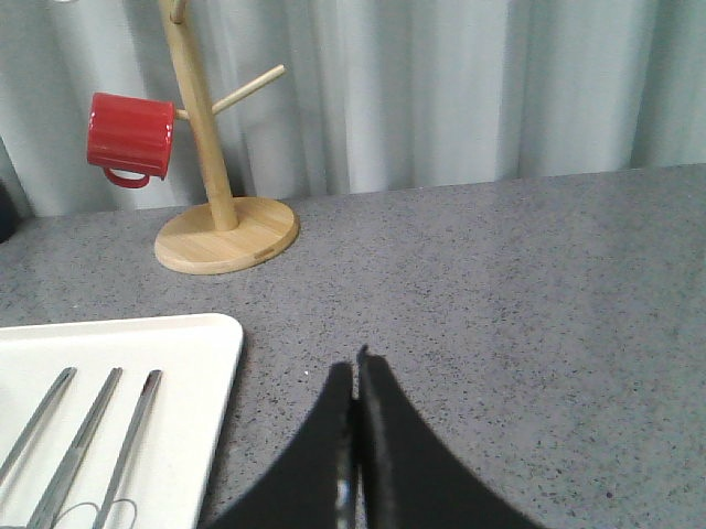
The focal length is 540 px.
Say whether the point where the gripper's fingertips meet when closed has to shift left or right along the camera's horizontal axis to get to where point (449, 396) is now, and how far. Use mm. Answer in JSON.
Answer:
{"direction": "right", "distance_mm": 65}

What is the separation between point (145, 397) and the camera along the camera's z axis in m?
0.386

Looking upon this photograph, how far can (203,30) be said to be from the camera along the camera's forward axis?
0.564 meters

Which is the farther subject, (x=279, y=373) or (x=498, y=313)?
(x=498, y=313)

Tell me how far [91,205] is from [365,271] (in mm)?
378

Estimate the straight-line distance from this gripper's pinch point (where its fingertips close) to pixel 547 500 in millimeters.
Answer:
236

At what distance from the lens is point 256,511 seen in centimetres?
6.5

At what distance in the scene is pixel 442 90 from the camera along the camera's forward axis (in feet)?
1.959

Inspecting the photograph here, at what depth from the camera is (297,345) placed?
1.390ft

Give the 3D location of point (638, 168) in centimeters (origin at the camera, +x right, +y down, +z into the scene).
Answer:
(33.9, -9.8, 64.3)

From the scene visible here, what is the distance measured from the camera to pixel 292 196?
2.150 ft

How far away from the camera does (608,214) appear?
558mm

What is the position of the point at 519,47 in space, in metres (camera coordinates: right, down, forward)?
(0.178, -0.214, 0.574)

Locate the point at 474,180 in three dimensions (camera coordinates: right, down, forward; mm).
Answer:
(150, -86, 649)

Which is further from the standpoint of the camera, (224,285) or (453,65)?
(453,65)

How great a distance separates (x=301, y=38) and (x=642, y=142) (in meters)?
0.409

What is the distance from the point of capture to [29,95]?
59.5 centimetres

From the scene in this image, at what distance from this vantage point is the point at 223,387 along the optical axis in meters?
0.374

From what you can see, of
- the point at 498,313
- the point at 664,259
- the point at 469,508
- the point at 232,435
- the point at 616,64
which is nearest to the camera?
the point at 469,508

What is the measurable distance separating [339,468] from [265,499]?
0.012 metres

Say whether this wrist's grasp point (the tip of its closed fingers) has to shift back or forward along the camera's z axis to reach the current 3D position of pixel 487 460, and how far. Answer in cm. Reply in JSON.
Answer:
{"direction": "forward", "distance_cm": 20.7}

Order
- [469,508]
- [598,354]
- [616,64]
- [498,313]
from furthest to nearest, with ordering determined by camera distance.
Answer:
[616,64] → [498,313] → [598,354] → [469,508]

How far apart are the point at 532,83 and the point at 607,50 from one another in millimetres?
78

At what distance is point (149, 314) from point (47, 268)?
6.15 inches

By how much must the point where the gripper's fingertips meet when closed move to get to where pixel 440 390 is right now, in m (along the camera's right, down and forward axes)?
(0.059, 0.063, 0.256)

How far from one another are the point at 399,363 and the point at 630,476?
0.157 metres
